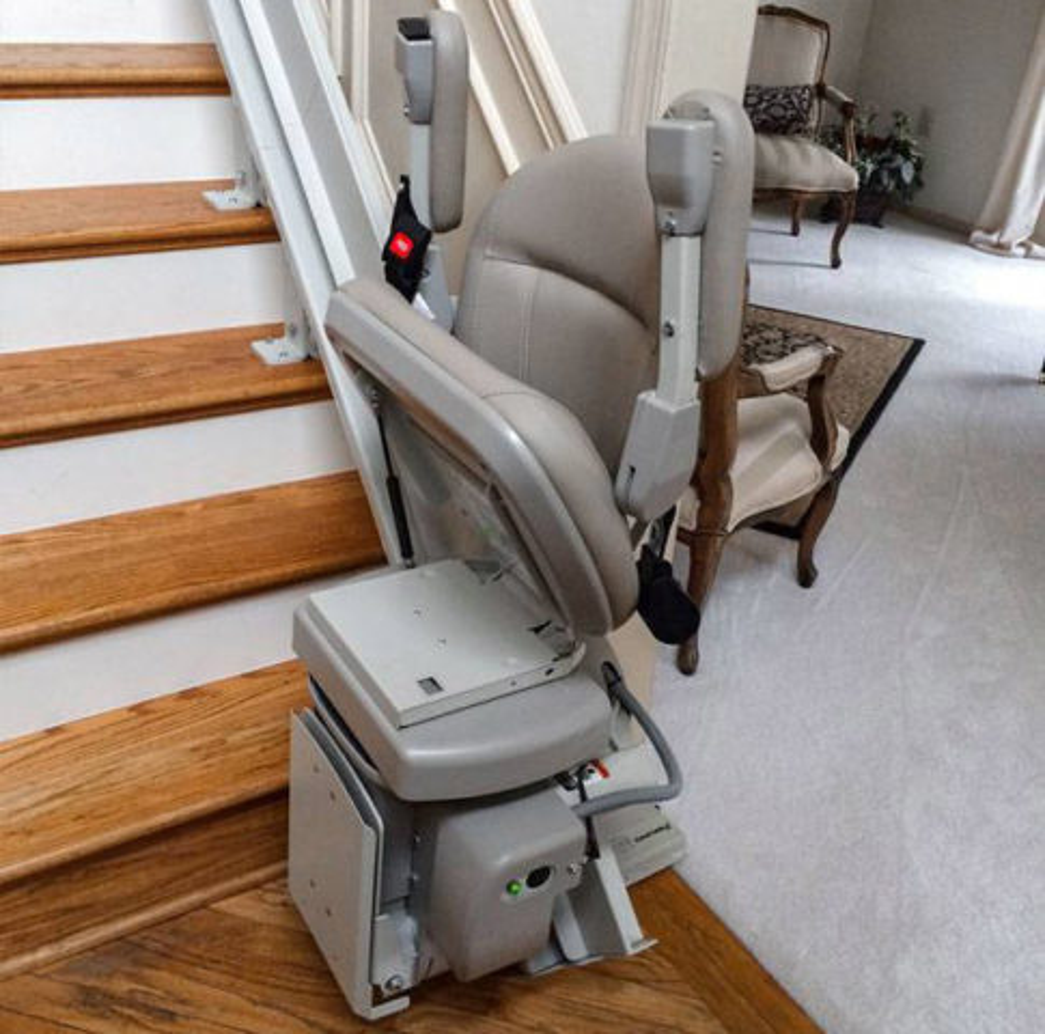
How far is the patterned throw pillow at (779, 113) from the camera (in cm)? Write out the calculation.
Edges: (743, 105), (813, 105)
Real size ~ 31.2 cm
Size in the image = 813 - 743 = 70 px
Focal length ~ 1180 px
Depth = focal length * real size / size in the image = 1180 * 31.2 / 70 = 525.9 cm
